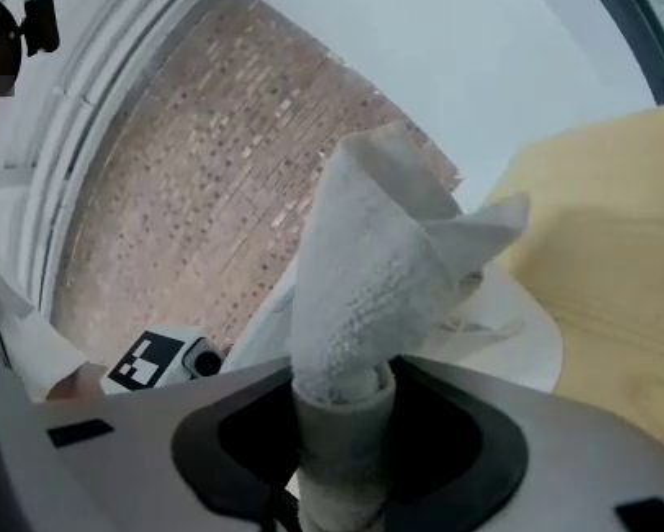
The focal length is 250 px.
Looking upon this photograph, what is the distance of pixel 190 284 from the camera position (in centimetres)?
171.2

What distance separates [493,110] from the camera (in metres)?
0.693

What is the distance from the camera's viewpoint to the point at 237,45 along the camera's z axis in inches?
46.05

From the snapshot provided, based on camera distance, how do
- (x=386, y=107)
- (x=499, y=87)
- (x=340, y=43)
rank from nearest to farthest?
(x=499, y=87) → (x=340, y=43) → (x=386, y=107)

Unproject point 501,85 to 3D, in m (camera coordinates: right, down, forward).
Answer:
(0.531, -0.559, 0.552)

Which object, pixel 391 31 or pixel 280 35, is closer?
pixel 391 31

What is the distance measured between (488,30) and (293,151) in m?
1.203

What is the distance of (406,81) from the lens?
0.962 meters

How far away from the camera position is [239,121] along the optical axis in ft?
4.427

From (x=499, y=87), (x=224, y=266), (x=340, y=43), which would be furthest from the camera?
(x=224, y=266)

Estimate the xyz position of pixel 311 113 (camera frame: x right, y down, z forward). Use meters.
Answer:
(-0.137, -0.915, 1.328)

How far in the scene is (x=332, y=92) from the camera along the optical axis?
4.192 feet

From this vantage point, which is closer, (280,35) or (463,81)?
(463,81)

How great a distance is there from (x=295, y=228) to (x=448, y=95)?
1.148 meters

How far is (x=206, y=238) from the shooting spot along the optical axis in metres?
1.600

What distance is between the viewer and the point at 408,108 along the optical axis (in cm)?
122.3

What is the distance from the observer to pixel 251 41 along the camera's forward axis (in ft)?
3.816

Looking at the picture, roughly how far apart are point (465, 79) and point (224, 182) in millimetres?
1434

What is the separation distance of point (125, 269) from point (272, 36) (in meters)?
1.992

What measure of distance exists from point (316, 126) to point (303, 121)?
8.7cm

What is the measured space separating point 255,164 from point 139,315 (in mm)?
1585

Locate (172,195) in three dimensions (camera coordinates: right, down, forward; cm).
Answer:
(-109.6, -45.3, 150.2)

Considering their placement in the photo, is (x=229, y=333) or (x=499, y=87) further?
(x=229, y=333)
